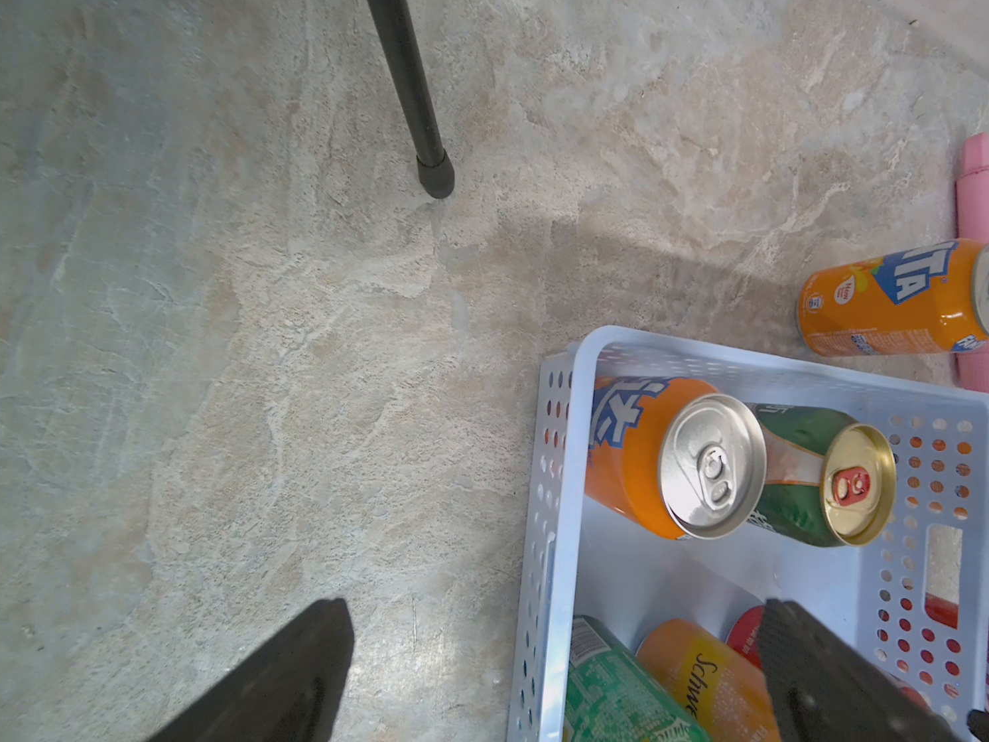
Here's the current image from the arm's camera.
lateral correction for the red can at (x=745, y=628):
Right: 13.4 cm.
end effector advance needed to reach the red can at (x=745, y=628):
14.0 cm.
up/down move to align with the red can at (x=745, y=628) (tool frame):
Down: 21.1 cm.
